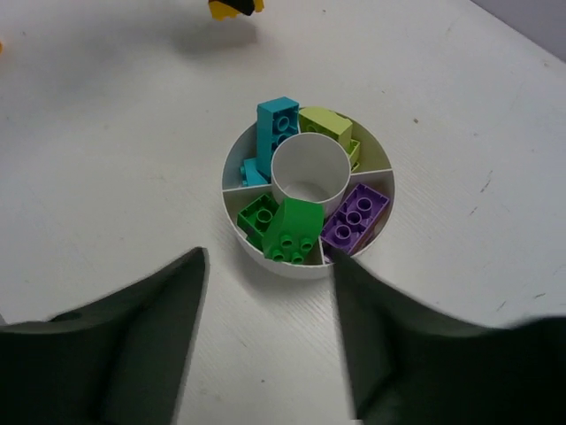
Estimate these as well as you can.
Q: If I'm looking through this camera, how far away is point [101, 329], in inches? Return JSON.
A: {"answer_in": 2.6}
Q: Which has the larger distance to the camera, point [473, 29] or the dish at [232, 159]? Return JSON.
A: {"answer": "point [473, 29]"}
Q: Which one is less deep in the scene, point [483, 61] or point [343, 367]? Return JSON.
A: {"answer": "point [343, 367]"}
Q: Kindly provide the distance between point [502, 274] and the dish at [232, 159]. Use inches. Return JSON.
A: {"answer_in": 11.9}
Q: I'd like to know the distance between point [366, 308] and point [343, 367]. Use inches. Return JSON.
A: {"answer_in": 10.8}
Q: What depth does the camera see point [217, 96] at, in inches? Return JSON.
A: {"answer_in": 17.0}
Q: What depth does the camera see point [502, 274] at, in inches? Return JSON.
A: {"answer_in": 14.3}
